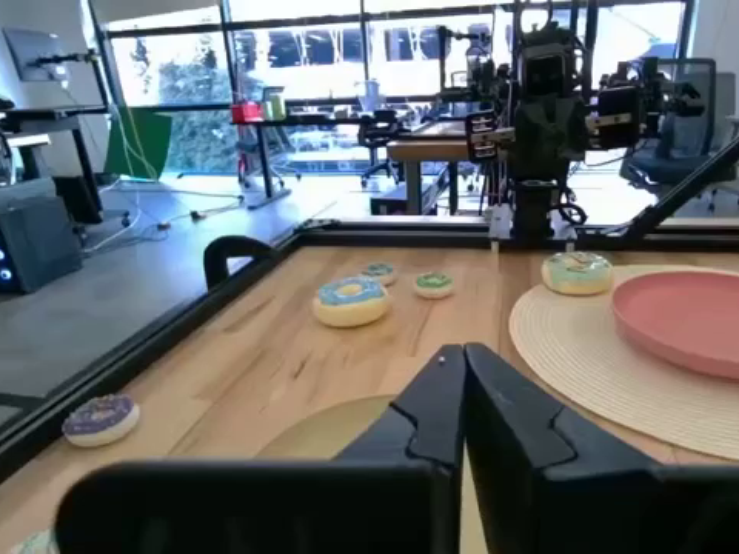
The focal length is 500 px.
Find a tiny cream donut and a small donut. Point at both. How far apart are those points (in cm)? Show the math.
Tiny cream donut: at (576, 271), depth: about 58.9 cm
Small donut: at (433, 283), depth: about 60.7 cm
Offset in the image plane: about 16.9 cm
Depth offset = 60.7 - 58.9 = 1.8 cm
Distance = sqrt(offset in the image plane^2 + depth offset^2) = sqrt(16.9^2 + 1.8^2) = 17.0 cm
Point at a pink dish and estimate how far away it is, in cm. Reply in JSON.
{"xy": [730, 325], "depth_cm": 47.0}
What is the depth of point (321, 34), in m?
4.199
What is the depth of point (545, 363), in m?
0.441
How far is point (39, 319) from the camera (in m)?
2.589
